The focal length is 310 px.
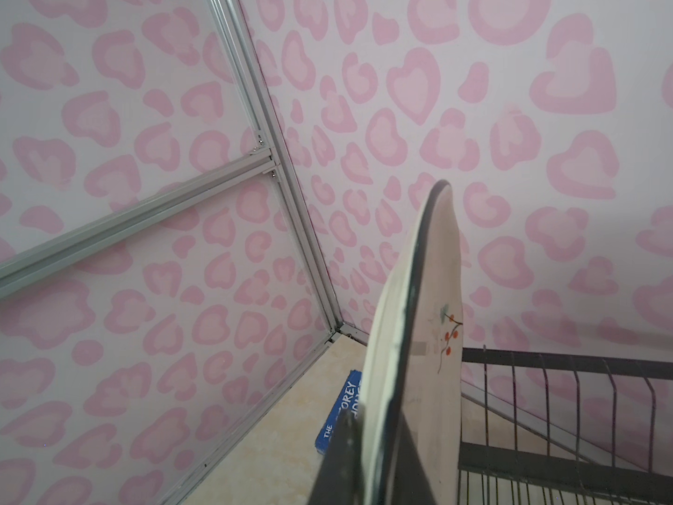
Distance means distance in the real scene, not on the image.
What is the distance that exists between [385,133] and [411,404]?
0.37 m

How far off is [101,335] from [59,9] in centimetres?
39.4

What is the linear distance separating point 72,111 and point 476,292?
22.72 inches

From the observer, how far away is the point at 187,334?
57.3cm

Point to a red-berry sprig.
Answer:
(454, 334)

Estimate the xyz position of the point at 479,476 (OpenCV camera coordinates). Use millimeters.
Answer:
(196, 285, 412)

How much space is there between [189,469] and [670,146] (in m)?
0.81

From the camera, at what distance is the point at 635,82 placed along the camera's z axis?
8.91 inches

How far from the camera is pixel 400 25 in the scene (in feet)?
1.12

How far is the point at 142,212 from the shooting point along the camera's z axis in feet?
1.50

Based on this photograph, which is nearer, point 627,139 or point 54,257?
point 627,139

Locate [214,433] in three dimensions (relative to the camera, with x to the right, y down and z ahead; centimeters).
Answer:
(-23.2, 32.7, 64.0)

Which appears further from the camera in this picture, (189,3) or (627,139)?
(189,3)

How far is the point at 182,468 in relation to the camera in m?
0.61

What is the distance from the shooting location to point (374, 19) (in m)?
0.36

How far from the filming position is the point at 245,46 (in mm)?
511

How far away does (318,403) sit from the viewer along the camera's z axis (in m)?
0.59

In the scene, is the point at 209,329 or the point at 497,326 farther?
the point at 209,329
